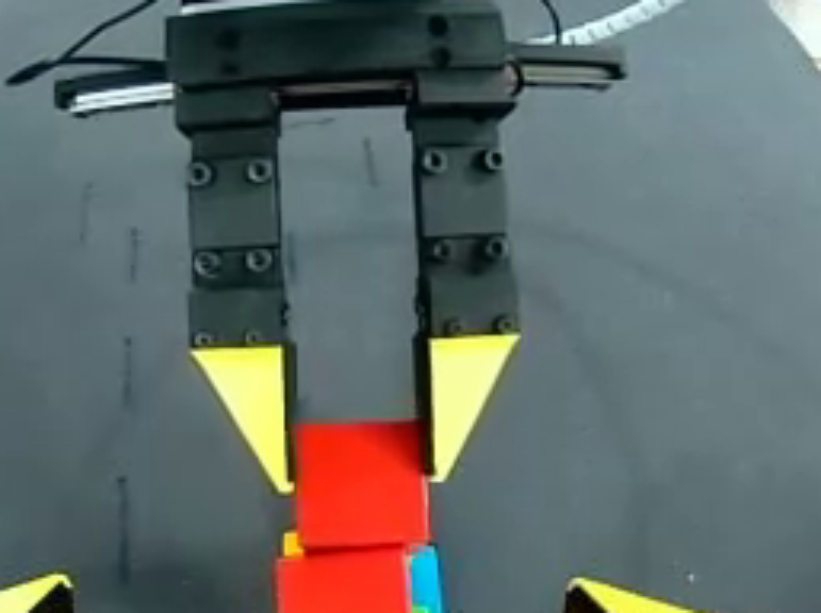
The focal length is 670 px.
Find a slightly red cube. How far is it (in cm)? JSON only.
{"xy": [359, 474], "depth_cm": 16.2}
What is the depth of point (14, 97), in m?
0.426
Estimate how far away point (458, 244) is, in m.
0.153
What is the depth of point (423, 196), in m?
0.152
